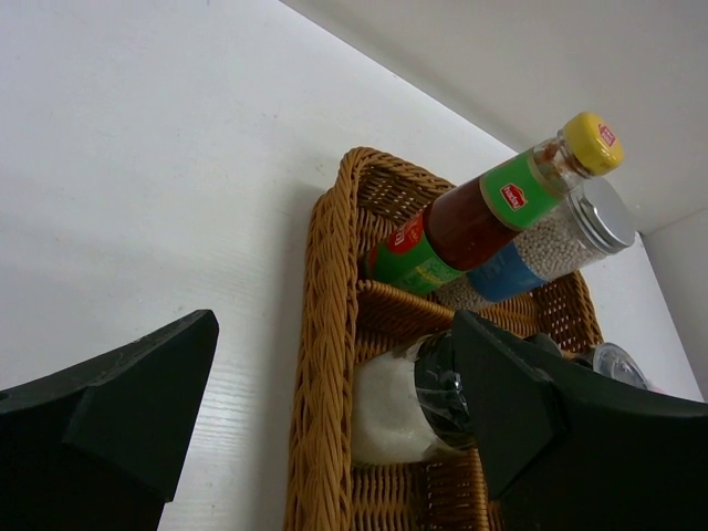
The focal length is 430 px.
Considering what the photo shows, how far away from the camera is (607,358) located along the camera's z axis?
0.789ft

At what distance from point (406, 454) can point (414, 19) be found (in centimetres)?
48.4

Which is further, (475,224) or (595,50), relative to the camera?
(595,50)

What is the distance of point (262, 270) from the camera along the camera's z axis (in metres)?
0.304

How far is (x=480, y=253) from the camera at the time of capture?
26.8cm

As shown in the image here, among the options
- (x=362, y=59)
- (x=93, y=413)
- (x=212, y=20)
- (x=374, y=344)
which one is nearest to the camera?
(x=93, y=413)

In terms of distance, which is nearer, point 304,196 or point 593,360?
point 593,360

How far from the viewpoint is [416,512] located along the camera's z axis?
0.279 metres

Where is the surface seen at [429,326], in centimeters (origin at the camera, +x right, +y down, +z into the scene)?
(6.1, 4.0, 31.6)

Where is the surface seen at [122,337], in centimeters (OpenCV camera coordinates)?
(-12.3, 3.6, 23.6)

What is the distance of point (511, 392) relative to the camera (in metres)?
0.095

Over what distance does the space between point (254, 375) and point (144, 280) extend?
8.8cm

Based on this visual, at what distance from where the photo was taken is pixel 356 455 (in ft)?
0.822

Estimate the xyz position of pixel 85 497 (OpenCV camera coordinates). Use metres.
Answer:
(-0.047, 0.041, 0.077)

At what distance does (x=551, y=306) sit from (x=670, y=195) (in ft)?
1.607

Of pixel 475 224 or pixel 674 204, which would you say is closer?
pixel 475 224

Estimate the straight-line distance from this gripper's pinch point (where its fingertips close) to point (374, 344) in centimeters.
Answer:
18.1

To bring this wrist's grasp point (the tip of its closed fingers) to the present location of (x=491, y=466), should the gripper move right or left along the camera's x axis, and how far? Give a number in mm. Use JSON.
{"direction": "right", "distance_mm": 42}

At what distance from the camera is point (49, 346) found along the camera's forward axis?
21.6 cm

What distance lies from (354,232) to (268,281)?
71 mm

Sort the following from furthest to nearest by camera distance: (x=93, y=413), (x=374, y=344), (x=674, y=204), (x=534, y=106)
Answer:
(x=674, y=204) → (x=534, y=106) → (x=374, y=344) → (x=93, y=413)

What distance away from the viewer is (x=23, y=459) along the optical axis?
2.47 inches

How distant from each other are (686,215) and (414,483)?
806mm

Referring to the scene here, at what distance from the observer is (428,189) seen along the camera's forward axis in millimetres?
361

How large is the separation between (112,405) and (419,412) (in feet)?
0.503

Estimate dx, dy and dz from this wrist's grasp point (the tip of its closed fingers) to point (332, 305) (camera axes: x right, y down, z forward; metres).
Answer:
(-0.003, 0.003, 0.102)

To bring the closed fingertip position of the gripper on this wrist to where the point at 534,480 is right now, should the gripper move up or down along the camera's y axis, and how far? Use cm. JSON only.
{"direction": "down", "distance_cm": 2.4}
